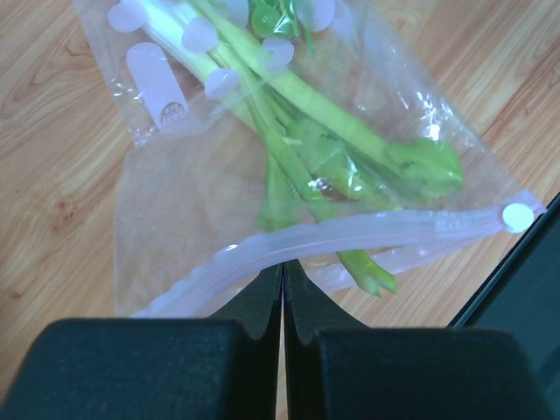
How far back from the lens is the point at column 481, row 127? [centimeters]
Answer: Maybe 25.2 cm.
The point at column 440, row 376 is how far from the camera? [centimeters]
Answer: Approximately 3.0 cm.
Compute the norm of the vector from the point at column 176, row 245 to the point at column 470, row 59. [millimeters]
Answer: Around 269 mm.
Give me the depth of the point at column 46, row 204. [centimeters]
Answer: Looks like 27.1 cm.
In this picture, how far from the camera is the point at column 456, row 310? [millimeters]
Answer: Approximately 239 mm.
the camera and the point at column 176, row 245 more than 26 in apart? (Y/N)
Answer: N
